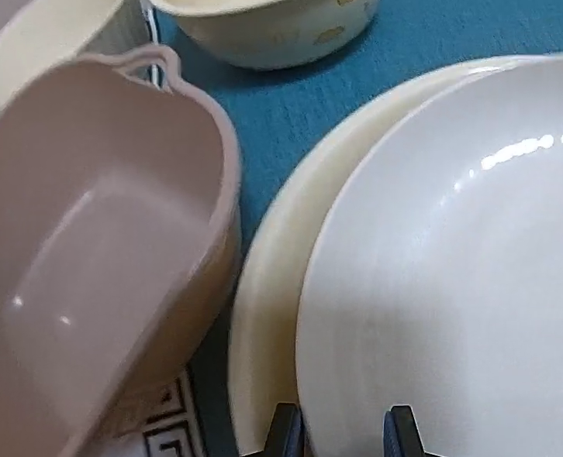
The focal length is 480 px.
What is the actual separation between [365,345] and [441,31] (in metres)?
0.171

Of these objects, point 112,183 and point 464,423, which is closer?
point 464,423

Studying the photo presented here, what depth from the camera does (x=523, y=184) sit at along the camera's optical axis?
138mm

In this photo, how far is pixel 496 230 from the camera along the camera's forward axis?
0.135 meters

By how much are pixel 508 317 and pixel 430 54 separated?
140 mm

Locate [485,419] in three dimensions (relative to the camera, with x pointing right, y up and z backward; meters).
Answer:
(0.056, -0.052, -0.115)

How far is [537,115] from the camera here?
137mm

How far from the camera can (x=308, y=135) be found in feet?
0.682

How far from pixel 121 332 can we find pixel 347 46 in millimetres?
175

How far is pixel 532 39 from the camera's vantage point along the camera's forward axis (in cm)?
20.0

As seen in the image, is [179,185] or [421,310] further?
[179,185]

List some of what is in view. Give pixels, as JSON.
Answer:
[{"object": "brown plastic basin", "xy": [66, 305]}, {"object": "white cup", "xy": [58, 30]}, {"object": "cream plate", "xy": [267, 321]}]

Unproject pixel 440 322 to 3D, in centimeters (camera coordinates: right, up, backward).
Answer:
(4.5, -2.6, -12.8)

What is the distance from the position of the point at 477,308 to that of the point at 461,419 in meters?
0.033

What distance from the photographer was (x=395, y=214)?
0.449 ft

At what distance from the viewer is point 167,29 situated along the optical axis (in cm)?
29.1

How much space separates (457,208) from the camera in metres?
0.139
